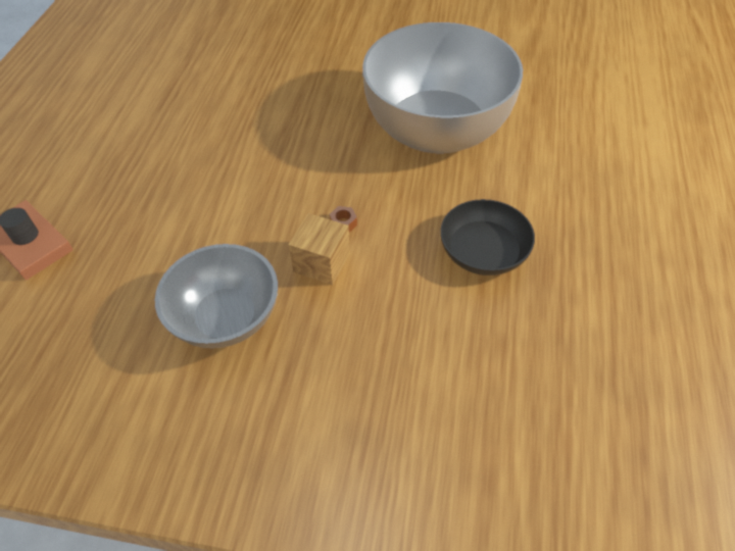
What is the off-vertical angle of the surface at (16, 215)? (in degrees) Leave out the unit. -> 90
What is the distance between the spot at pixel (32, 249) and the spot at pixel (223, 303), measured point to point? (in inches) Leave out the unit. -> 6
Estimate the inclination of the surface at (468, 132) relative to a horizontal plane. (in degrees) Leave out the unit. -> 83
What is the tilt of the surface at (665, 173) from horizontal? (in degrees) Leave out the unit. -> 0
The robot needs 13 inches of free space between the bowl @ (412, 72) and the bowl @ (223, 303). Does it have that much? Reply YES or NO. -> NO
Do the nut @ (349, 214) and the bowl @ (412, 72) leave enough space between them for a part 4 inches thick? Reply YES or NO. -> NO
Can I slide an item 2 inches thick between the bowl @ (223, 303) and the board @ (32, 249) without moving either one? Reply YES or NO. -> YES
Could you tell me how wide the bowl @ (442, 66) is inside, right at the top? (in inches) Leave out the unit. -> 5
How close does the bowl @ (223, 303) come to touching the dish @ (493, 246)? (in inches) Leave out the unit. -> 5
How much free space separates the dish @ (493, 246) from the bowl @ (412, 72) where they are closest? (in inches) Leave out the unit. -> 2
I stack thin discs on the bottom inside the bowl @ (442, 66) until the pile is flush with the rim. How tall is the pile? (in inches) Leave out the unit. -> 2
